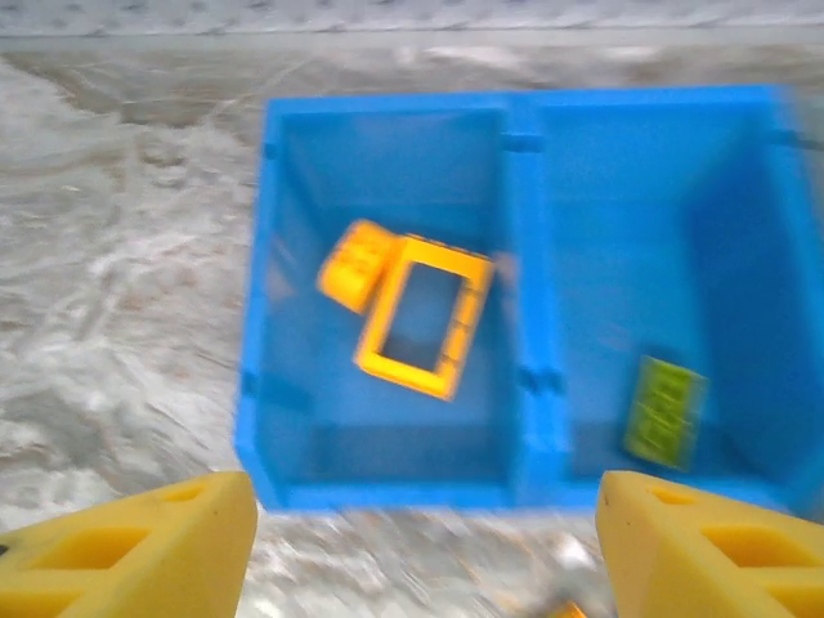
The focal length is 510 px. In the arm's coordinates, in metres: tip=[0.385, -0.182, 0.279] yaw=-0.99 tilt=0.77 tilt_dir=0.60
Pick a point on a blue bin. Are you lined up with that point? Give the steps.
Blue bin: at (641, 219)
Going straight down, the gripper lands at: (432, 486)
Error right in the image ≈ 0.161 m
Error up in the image ≈ 0.194 m
Image right, in the arm's axes = (cos(yaw), sin(yaw)) = (cos(-0.99), sin(-0.99)) = (0.549, -0.836)
Image up, in the arm's axes = (-sin(yaw), cos(yaw)) = (0.836, 0.549)
Move = error right · image right + error up · image up = 0.161 · (0.549, -0.836) + 0.194 · (0.836, 0.549) = (0.251, -0.028) m
Goal = tip + move = (0.385, -0.182) + (0.251, -0.028) = (0.636, -0.210) m
Distance to move = √(0.251² + (-0.028)²) = 0.253 m
Lined up (within 0.02 m)? 0.253 ≥ 0.02, so no
